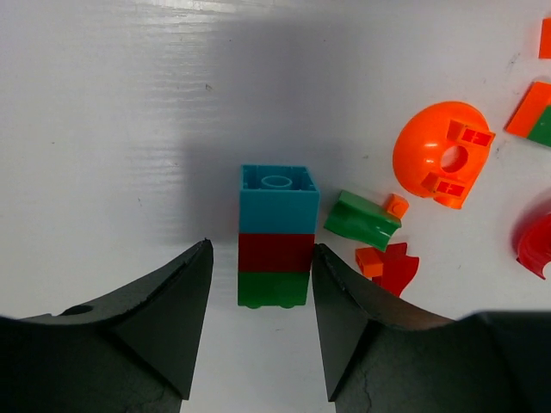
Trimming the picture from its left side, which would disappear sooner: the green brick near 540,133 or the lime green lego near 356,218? the lime green lego
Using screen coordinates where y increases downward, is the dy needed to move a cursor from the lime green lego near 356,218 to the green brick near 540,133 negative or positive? negative
